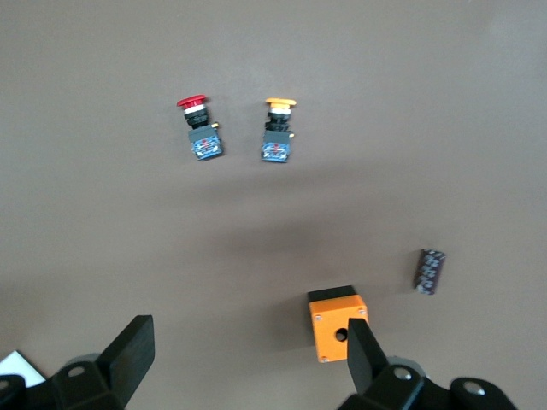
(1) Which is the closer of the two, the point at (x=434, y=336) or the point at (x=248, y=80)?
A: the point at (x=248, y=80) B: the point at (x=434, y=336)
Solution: A
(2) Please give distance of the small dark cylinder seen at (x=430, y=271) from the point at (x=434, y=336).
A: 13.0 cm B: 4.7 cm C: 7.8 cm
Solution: A
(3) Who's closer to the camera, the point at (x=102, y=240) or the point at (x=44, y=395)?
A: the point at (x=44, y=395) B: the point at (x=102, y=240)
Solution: A
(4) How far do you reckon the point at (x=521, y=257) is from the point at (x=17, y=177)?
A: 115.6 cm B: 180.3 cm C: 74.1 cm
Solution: C
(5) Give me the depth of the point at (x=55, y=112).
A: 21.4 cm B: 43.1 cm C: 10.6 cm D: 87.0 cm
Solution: B
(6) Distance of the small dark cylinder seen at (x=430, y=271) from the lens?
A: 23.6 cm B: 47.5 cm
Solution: B
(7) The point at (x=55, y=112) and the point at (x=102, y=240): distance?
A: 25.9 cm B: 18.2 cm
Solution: B
